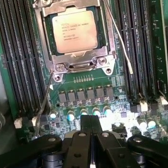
What would you say the width of the cpu @ <75, 31> is? Report lengths in cm.
Answer: 4.4cm
